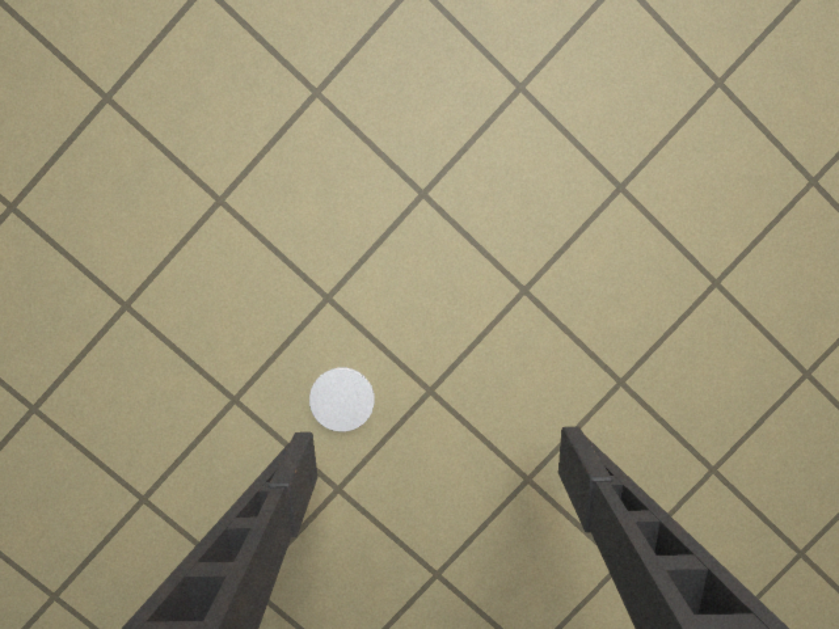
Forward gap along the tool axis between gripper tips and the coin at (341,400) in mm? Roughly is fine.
20 mm.
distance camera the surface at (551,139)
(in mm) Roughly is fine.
144 mm.
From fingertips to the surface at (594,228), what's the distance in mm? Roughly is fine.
91 mm.
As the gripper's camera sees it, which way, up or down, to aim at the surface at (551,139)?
Up.
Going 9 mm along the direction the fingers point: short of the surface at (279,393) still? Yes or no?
Yes.
